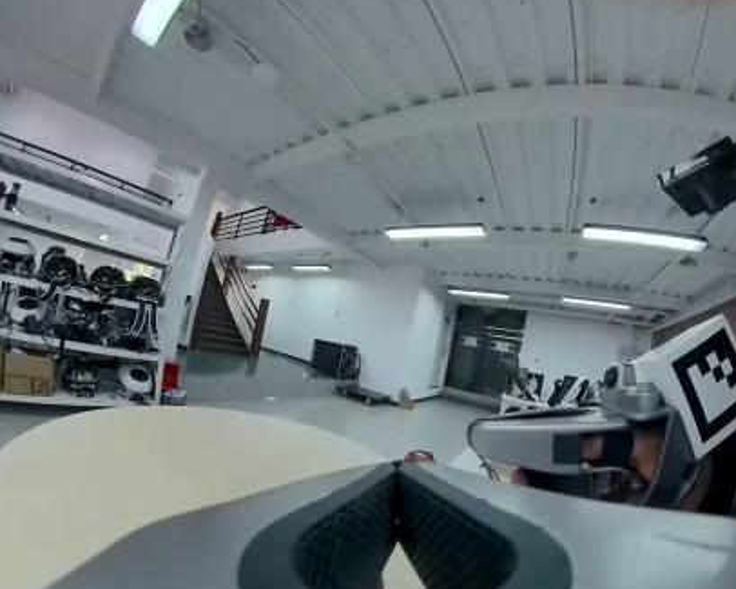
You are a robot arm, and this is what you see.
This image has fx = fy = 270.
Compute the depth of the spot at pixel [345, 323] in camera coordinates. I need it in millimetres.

5537 mm

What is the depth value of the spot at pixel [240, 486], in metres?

0.491 m

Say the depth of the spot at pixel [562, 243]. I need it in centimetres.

292.4 cm

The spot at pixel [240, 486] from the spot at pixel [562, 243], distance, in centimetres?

379.5 cm

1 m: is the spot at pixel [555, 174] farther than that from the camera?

Yes

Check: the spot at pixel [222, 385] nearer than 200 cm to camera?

No

